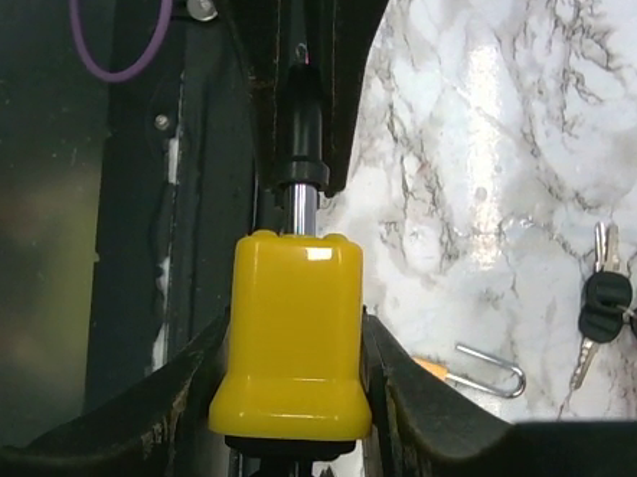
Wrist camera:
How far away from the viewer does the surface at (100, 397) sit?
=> 427 mm
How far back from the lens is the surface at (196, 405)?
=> 95 mm
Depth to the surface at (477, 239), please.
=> 405 mm
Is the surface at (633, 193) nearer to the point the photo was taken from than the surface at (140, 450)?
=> no
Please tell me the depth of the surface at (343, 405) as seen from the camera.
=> 93 mm
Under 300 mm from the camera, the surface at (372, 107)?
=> no
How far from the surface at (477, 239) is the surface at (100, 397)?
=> 306 mm
